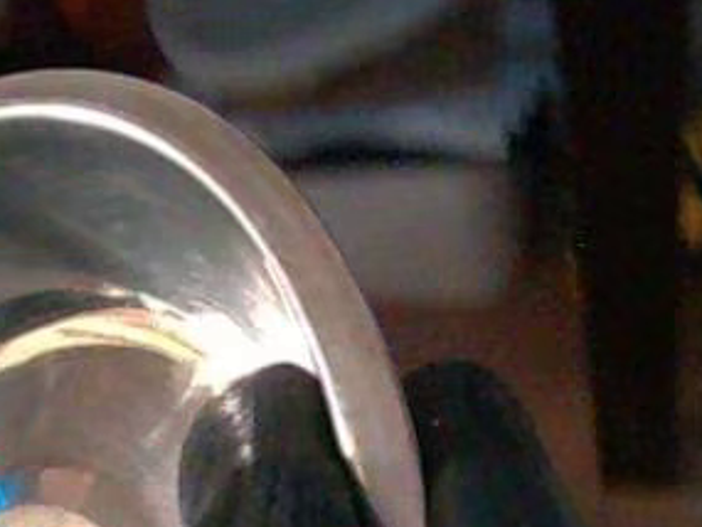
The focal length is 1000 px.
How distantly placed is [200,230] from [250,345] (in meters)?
0.018

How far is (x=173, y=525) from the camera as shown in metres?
0.131

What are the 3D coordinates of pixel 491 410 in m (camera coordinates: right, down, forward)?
(0.011, 0.012, 0.081)

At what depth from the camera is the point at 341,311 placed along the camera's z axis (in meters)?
0.089

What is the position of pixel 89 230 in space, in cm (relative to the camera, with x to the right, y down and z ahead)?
(-3.6, -0.5, 13.8)

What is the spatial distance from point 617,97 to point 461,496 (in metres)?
0.451

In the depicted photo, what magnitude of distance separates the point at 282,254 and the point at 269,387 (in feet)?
0.045

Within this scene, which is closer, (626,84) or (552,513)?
(552,513)

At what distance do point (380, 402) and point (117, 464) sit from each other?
0.075m

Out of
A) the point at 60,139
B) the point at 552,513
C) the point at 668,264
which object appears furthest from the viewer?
the point at 668,264

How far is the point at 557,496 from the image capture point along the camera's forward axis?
72 millimetres

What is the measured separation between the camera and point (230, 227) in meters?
0.106

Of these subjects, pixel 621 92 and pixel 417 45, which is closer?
pixel 621 92

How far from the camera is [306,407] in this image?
84 mm

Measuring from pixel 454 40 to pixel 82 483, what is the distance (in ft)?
2.510

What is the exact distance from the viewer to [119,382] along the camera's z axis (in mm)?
147

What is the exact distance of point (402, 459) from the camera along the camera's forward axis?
7.7cm

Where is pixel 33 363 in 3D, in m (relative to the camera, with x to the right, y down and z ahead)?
(-0.051, 0.016, 0.158)

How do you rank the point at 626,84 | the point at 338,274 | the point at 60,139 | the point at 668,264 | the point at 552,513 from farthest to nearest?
the point at 668,264 → the point at 626,84 → the point at 60,139 → the point at 338,274 → the point at 552,513

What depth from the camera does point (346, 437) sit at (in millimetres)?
79

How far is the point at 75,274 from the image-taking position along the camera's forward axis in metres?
0.146

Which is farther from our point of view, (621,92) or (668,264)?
(668,264)

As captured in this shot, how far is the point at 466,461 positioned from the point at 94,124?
67 mm
